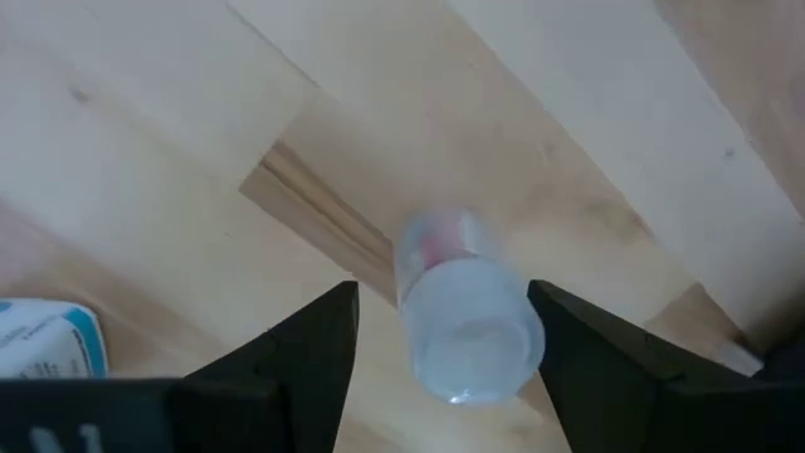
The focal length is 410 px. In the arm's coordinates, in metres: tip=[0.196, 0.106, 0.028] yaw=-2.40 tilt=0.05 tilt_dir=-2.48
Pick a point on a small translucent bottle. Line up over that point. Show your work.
Small translucent bottle: pixel (466, 320)
Where the gripper would land: (445, 297)
Offset right in the image ≈ 0.000 m
Offset up in the image ≈ 0.011 m (measured parallel to the ground, though from here the point appears below the landing spot)
Image right, in the arm's axes = (cos(yaw), sin(yaw)) = (cos(-2.40), sin(-2.40)) = (-0.737, -0.675)
Image up, in the arm's axes = (-sin(yaw), cos(yaw)) = (0.675, -0.737)
Move = offset right · image right + offset up · image up = 0.000 · (-0.737, -0.675) + 0.011 · (0.675, -0.737) = (0.007, -0.008) m
Target = tip + move = (0.196, 0.106) + (0.007, -0.008) = (0.203, 0.098) m
Length of the move = √(0.007² + (-0.008)²) = 0.011 m
Lined up before the move (within 0.02 m)? 0.011 < 0.02, so yes
